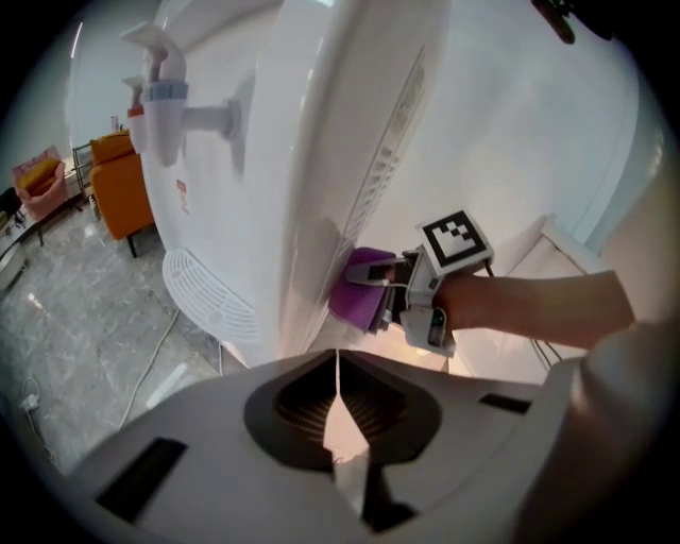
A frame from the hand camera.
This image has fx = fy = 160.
Input: How far is the ribbed grille seen at x=206, y=293 from me, looking through this camera? Round it.
Output: It's roughly 19 cm from the lens.
